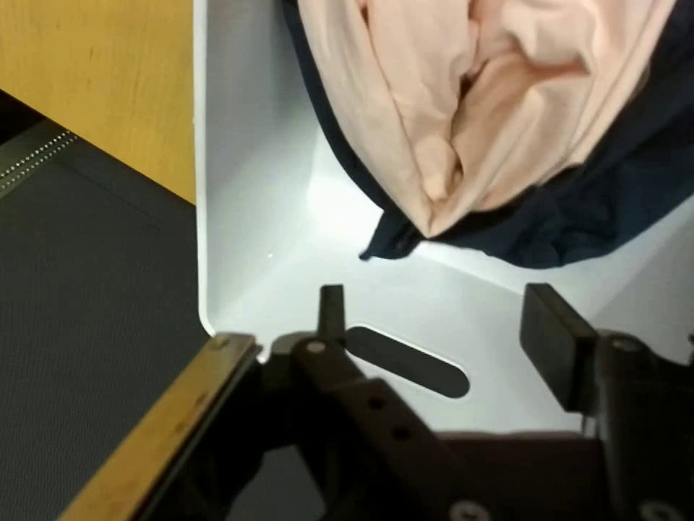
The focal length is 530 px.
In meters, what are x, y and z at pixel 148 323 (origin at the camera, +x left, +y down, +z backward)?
(0.179, 0.057, -0.480)

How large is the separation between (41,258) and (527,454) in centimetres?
50.9

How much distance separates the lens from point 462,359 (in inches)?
15.51

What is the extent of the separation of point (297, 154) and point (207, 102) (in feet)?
0.419

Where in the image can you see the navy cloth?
[563, 224]

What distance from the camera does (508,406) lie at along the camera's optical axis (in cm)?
37.5

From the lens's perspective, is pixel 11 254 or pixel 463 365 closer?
pixel 463 365

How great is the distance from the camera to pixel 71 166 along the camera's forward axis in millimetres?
548

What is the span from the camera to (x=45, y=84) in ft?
1.658

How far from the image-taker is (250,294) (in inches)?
15.46

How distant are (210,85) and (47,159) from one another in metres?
0.369

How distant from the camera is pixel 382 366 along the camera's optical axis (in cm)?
38.2

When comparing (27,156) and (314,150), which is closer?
(314,150)

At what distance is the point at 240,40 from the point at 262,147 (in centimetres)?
8.0

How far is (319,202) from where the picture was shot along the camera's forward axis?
1.440ft

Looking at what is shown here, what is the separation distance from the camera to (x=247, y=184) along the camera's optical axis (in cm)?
34.2

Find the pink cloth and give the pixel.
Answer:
(528, 145)

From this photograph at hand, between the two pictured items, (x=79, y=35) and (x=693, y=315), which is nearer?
(x=693, y=315)

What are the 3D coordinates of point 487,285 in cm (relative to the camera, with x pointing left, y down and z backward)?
(-11.6, 2.1, -43.8)
